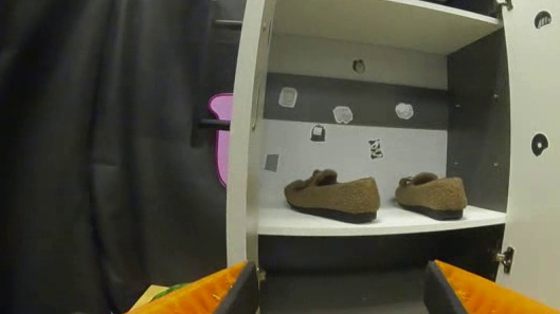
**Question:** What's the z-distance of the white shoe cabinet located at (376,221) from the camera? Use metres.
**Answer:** 0.552

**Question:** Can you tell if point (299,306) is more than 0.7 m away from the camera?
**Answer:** no

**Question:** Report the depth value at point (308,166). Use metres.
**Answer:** 0.772

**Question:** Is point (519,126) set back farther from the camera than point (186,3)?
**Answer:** no

